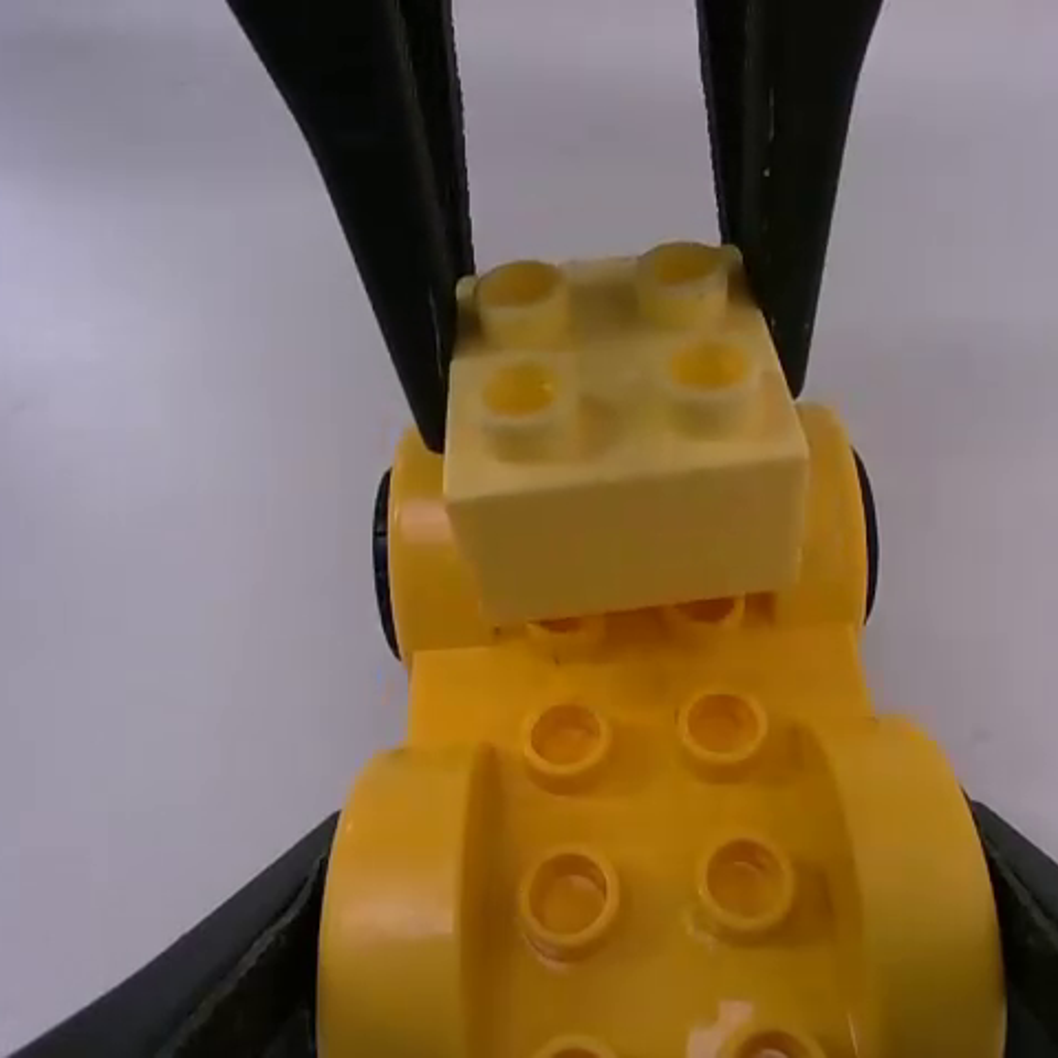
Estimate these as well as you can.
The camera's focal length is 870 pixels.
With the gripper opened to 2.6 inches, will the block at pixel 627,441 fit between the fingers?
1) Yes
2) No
1)
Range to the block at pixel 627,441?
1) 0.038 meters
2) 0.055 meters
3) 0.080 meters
3)
